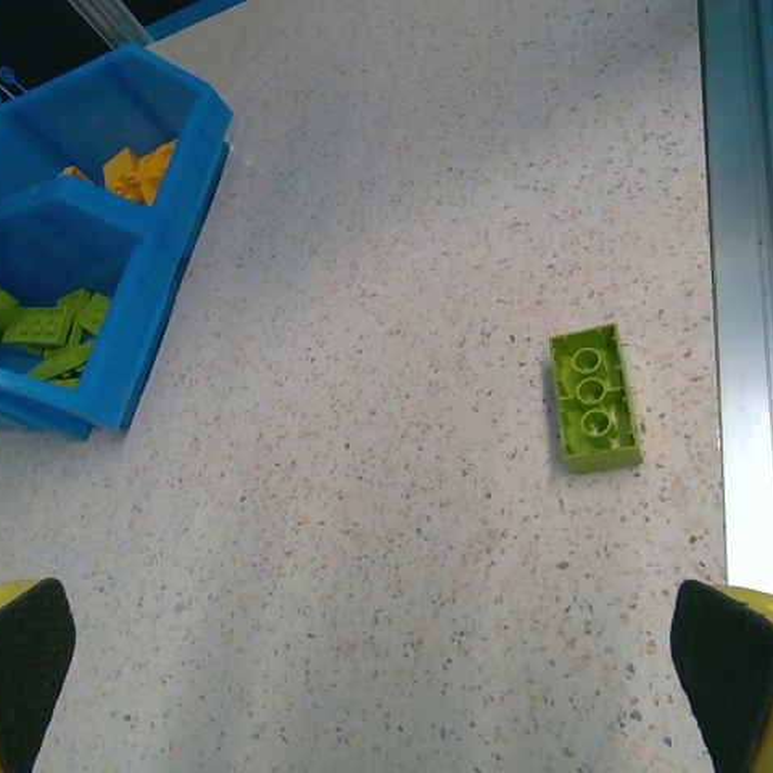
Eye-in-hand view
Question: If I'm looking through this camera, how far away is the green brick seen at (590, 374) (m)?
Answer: about 0.289 metres

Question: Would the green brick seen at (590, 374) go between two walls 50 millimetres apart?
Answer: yes

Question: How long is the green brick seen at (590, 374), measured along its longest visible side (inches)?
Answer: about 2.6 inches

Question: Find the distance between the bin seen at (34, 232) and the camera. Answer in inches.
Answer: about 19.3 inches

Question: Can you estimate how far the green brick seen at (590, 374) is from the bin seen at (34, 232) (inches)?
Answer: about 16.9 inches

